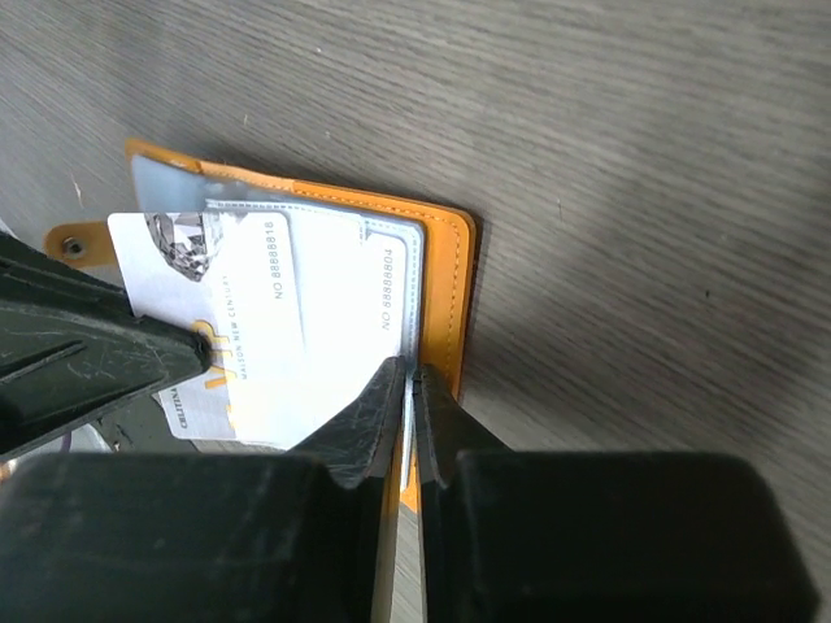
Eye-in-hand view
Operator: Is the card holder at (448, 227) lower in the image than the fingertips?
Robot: no
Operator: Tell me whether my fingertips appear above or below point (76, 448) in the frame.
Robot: above
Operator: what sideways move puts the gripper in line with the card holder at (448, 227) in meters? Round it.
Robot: 0.01 metres to the right
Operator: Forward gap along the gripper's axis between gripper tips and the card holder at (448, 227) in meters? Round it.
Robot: around 0.02 metres
